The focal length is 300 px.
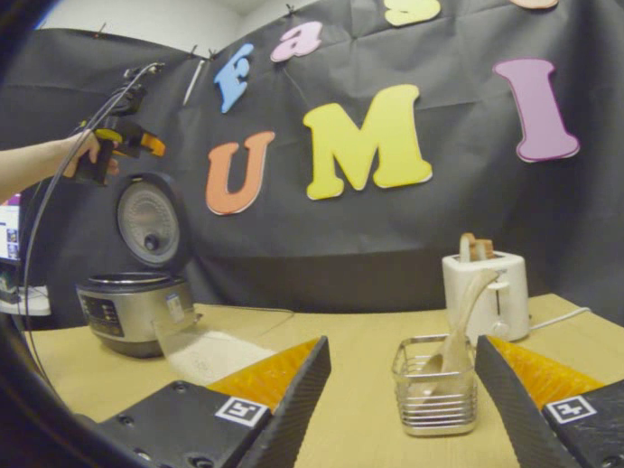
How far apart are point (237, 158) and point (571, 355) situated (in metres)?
1.105

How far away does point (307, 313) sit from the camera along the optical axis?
87.4 centimetres

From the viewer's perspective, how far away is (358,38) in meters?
0.799

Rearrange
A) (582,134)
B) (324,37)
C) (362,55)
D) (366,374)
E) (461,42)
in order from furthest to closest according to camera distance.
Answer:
(324,37), (362,55), (461,42), (582,134), (366,374)

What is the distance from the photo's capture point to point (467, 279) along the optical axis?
1.354 feet

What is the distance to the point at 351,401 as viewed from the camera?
1.017 ft

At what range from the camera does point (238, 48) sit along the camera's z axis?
1182 millimetres

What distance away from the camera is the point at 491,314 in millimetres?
391

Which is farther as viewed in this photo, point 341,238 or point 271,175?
point 271,175

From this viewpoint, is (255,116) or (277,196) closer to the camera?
(277,196)

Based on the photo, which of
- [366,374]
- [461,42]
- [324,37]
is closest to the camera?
[366,374]

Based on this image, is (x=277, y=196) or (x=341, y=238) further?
(x=277, y=196)

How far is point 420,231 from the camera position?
66.3 cm

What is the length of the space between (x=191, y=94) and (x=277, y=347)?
4.736 feet

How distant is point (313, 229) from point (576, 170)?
701mm

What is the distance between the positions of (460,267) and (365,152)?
1.470ft

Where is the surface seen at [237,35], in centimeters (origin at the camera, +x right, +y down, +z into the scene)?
(-83.9, -196.2, 206.0)

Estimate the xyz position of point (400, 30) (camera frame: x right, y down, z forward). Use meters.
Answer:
(0.224, -0.747, 0.716)

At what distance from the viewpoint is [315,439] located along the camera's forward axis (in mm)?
236

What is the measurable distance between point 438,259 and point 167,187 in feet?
2.169

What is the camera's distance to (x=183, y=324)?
542mm

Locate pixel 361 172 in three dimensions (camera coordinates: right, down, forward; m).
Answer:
(0.124, -0.182, 0.743)

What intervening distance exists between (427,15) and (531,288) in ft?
3.276
